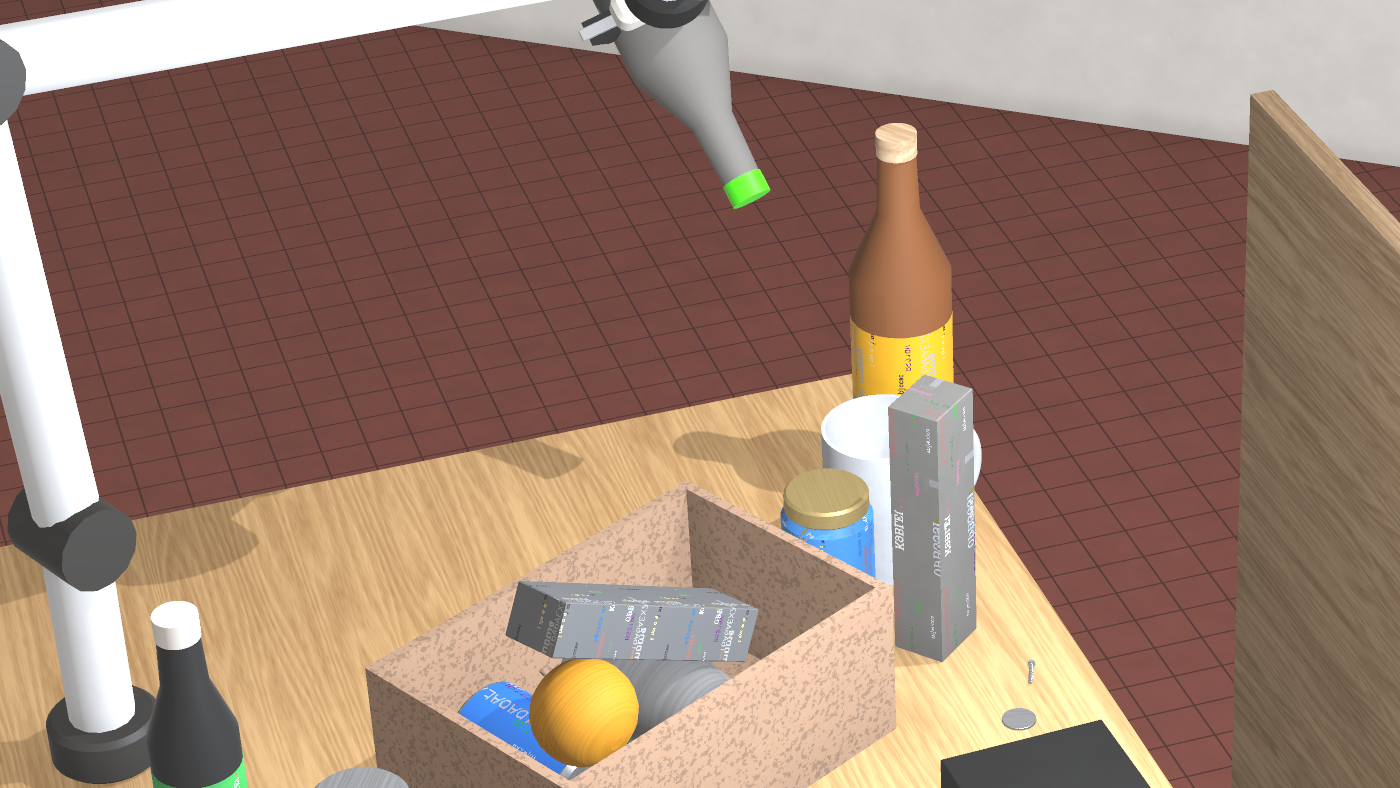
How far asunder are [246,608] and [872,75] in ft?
7.95

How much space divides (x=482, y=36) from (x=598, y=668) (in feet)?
9.58

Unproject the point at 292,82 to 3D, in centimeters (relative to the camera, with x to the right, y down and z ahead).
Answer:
(-55.7, -42.6, 523.3)

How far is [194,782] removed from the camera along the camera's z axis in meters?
2.46

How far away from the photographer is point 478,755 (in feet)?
8.18

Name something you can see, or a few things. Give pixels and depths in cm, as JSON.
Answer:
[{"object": "box", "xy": [933, 517], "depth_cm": 266.3}]

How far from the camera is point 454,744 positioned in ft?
8.23

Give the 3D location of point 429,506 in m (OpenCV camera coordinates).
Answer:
(-0.207, 0.086, 2.931)

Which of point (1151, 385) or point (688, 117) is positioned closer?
point (688, 117)

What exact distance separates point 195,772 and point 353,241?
2441 millimetres

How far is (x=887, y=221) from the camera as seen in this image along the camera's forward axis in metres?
2.79

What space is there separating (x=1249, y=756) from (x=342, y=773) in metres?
1.16

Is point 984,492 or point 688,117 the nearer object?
point 688,117

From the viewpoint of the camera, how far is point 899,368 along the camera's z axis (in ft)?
9.29

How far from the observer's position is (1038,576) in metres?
4.15

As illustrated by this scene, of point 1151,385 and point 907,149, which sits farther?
point 1151,385

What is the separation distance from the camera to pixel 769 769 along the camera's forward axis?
2574 mm

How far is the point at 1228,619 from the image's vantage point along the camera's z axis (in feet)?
13.33
